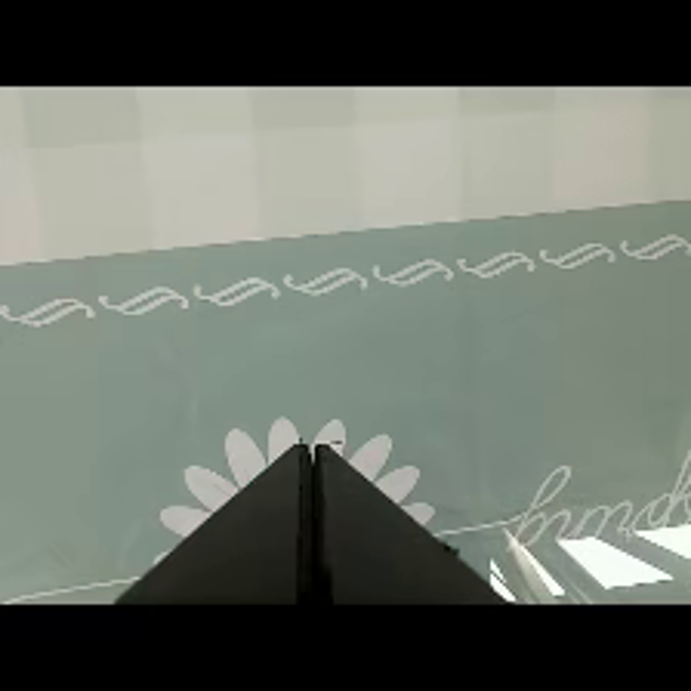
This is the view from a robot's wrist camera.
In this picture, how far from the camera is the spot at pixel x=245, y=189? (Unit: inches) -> The spot at pixel x=245, y=189 sits about 11 in away.
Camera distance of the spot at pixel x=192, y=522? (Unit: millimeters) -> Its depth is about 304 mm.
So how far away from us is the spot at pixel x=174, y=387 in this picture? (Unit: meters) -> That's 0.29 m.
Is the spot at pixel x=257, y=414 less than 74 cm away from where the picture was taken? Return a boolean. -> True
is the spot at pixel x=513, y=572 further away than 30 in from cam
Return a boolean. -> False
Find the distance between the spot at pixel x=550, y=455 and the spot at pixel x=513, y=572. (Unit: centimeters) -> approx 6 cm
